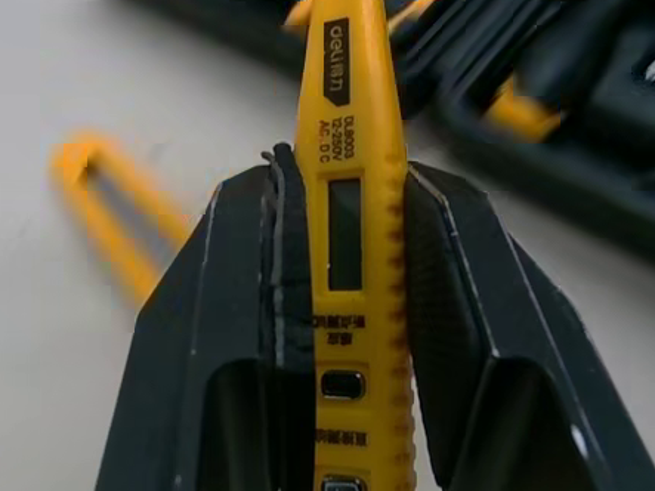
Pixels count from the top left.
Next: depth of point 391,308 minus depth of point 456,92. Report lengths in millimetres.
-113

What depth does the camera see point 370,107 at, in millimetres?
92

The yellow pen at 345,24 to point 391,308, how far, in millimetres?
49

